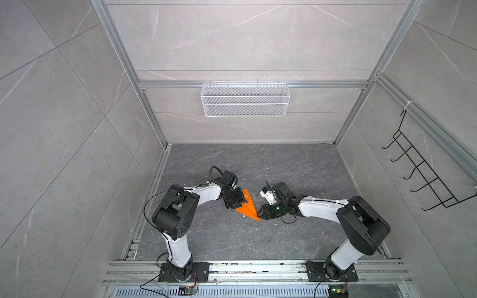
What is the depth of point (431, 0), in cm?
68.1
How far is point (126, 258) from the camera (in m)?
0.805
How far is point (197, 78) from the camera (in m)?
0.927
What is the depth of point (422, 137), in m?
0.692
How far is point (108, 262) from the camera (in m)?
0.765
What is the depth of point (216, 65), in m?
0.879
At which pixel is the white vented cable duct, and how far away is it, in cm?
(119, 291), 70.9 cm
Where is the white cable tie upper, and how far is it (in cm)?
(409, 102), 71.5 cm
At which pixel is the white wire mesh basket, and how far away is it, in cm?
(224, 102), 95.9 cm
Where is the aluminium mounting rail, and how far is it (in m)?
(117, 272), 0.758 m
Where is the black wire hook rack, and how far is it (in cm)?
(426, 188), 65.3 cm
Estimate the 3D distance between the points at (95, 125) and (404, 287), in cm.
137.4
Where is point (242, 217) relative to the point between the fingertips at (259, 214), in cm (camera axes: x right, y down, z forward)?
-8.2, 1.9, 1.3
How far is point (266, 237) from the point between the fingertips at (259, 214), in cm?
10.5
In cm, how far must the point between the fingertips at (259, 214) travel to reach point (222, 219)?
18.6
